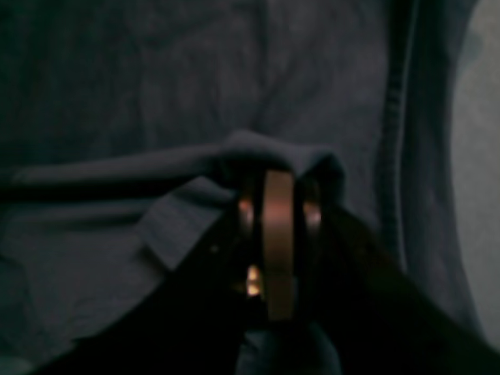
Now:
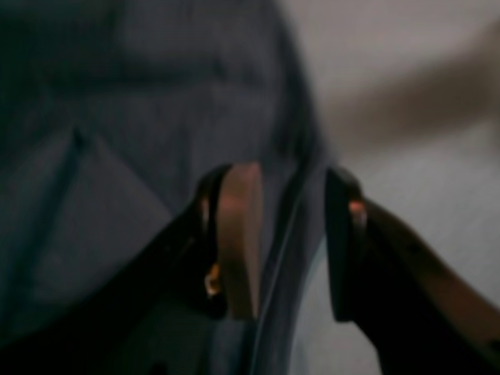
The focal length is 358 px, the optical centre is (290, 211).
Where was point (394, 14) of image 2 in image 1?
out of view
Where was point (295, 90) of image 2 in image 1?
out of view
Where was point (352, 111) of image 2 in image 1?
out of view
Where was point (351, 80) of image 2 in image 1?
out of view
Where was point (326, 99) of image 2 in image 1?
out of view
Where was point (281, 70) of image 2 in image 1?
out of view
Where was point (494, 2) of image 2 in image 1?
out of view
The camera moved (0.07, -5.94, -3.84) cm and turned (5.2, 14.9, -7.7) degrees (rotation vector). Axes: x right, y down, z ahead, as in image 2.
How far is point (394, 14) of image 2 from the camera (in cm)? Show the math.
Match in image 1: out of view, so can't triangulate
Estimated depth ~ 21.9 cm
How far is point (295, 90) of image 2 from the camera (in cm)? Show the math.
Match in image 1: out of view, so can't triangulate
Estimated depth ~ 21.3 cm
